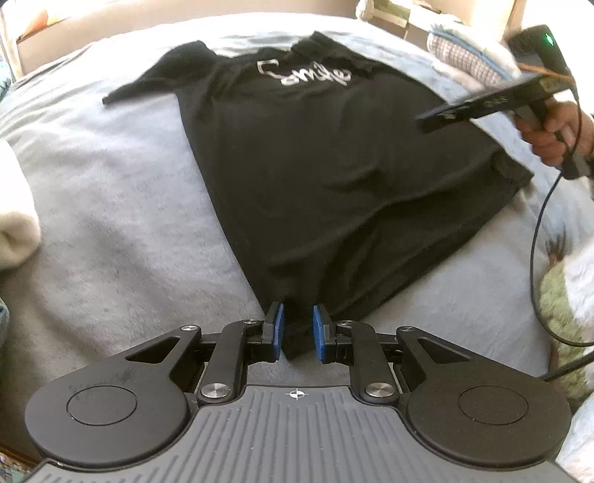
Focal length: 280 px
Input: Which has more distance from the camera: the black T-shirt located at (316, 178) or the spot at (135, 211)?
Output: the black T-shirt located at (316, 178)
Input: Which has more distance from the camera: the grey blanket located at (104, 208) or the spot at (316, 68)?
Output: the spot at (316, 68)
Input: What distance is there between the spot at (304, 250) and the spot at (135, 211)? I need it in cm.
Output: 14.1 cm
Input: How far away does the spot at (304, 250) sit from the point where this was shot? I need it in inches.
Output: 7.8 in
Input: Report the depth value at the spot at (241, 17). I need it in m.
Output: 0.667 m
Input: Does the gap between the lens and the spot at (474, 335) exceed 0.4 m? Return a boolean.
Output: false
